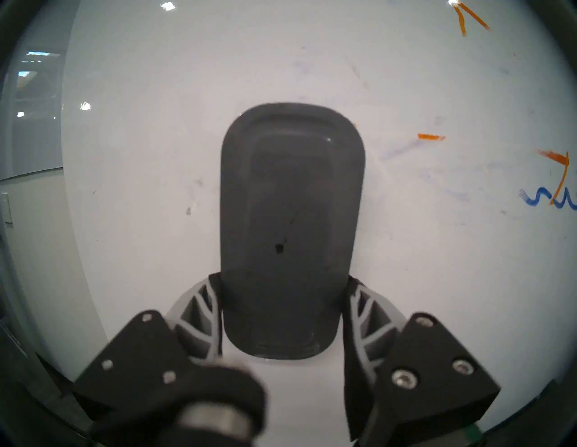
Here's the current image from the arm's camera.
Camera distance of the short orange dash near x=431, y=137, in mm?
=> 96
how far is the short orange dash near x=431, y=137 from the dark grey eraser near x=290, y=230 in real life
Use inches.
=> 3
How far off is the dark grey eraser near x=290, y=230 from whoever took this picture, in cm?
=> 9
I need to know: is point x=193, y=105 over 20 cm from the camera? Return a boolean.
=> false
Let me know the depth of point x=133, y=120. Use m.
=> 0.11
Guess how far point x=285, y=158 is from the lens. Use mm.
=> 87
